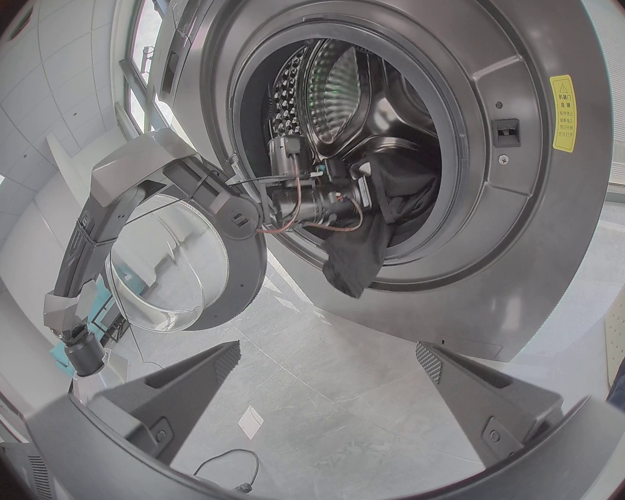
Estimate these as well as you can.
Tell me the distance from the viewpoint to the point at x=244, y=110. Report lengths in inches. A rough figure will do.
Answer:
9 in.
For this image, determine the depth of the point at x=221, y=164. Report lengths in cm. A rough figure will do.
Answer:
34 cm.
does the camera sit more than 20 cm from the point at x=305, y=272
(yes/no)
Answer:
Yes.
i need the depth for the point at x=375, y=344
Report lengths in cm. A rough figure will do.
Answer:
45 cm.
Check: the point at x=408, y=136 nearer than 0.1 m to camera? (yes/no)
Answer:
No.
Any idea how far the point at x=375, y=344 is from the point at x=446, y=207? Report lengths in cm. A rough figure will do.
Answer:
41 cm.
